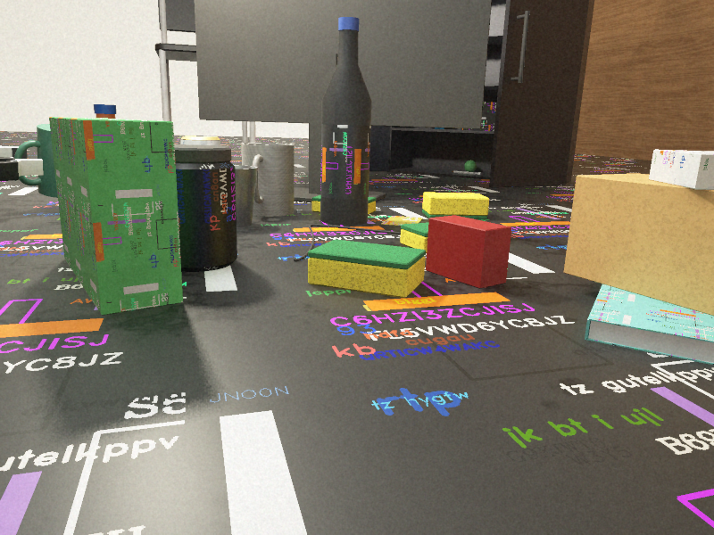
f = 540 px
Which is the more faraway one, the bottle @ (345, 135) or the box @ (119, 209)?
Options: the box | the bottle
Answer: the bottle
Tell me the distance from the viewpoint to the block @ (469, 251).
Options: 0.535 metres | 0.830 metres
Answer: 0.535 metres
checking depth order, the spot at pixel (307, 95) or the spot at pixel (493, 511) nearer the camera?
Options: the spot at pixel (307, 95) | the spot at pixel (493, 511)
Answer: the spot at pixel (493, 511)
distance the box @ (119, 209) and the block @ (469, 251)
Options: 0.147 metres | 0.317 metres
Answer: 0.317 metres
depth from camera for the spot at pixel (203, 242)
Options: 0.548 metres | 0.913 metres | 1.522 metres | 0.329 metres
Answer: 0.548 metres
